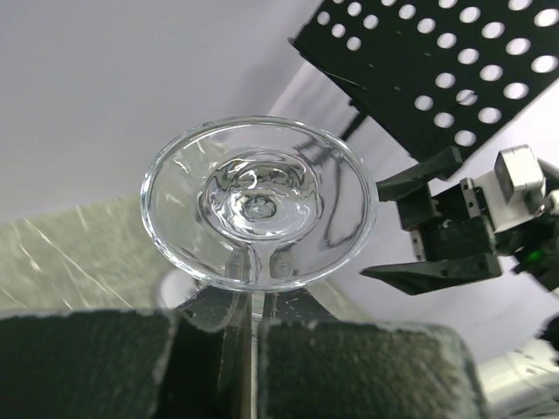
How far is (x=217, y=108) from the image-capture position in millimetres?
777

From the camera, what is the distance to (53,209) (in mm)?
595

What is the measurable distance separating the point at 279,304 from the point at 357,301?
3.110 ft

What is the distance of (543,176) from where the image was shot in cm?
28.7

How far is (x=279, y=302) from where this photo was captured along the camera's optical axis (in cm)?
8.6

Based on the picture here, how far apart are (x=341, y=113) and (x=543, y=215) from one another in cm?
59.4

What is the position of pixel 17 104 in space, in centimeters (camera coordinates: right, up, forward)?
(-32.4, 13.4, 42.0)

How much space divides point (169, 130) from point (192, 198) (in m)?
0.632

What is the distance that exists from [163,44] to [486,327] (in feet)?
3.115

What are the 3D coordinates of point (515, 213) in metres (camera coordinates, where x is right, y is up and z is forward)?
(0.222, -0.002, 0.317)

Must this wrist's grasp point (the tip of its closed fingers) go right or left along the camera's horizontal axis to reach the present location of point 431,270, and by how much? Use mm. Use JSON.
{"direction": "right", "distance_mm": 156}

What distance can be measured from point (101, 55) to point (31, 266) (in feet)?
1.065

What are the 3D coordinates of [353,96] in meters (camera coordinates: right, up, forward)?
(0.128, 0.197, 0.582)

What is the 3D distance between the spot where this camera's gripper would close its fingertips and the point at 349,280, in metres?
0.868

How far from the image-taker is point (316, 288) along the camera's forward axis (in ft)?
2.956

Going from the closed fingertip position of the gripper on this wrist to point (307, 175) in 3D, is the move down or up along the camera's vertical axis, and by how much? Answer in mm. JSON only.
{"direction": "up", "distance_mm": 31}

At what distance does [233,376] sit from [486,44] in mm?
591

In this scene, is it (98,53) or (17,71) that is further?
(98,53)

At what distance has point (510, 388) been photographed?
572 mm

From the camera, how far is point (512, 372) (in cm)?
57.2

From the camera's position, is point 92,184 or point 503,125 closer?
point 503,125

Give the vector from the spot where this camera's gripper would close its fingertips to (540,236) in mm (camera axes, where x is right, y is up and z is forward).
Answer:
(307, -10, 239)

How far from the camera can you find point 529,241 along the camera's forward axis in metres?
0.395

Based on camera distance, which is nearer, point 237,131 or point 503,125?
point 237,131

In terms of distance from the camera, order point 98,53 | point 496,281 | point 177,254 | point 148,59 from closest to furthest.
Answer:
point 177,254, point 98,53, point 148,59, point 496,281

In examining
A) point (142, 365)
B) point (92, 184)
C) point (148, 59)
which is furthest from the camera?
point (92, 184)

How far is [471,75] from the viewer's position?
49.8 cm
